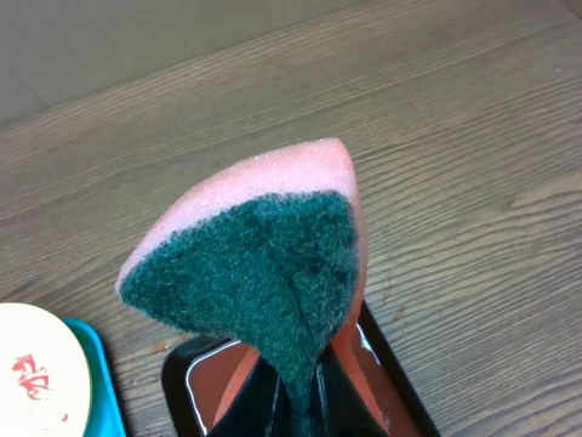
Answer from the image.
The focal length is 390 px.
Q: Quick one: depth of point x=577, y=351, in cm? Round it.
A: About 34 cm.
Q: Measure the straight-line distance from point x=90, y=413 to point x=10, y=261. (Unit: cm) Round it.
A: About 21 cm.
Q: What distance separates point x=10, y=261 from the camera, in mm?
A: About 445 mm.
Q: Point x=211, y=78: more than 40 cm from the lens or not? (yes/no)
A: Yes.
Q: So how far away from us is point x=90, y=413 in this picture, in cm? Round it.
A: About 36 cm.
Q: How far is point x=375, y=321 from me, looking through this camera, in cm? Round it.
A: About 34 cm.
